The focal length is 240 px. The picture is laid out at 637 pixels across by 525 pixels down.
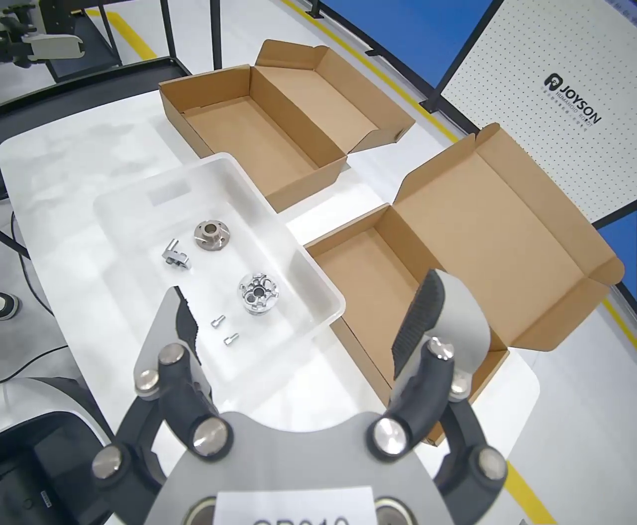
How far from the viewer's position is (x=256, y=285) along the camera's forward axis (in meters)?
0.34

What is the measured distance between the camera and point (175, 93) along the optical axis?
45.8 centimetres

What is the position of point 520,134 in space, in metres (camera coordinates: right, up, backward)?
(1.373, 0.837, -1.481)

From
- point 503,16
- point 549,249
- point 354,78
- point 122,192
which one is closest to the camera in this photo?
point 122,192

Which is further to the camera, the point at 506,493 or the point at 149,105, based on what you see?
the point at 506,493

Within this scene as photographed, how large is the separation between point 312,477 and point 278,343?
0.32 meters

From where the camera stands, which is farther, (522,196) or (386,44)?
(386,44)

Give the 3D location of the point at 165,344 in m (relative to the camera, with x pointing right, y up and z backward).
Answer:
(-0.054, -0.031, -0.086)

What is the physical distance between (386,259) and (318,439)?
430 mm

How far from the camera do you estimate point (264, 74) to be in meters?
0.50

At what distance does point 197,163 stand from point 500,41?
1.97 meters

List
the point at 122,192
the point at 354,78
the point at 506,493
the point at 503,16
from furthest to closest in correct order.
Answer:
the point at 503,16 → the point at 506,493 → the point at 354,78 → the point at 122,192

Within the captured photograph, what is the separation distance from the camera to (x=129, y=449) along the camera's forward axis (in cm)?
6.4

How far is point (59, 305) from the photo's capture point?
305mm

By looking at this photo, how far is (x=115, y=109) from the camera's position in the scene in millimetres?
454

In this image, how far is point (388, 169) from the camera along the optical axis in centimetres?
148.9

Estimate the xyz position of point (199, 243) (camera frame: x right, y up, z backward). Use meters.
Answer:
(-0.183, 0.025, -0.383)

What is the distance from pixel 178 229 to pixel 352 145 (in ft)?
1.20

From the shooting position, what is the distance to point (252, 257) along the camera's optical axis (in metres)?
0.40

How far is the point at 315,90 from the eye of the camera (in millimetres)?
552

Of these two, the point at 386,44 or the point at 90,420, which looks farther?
the point at 386,44

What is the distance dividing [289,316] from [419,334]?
1.008 feet

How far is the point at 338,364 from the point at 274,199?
28.6 centimetres
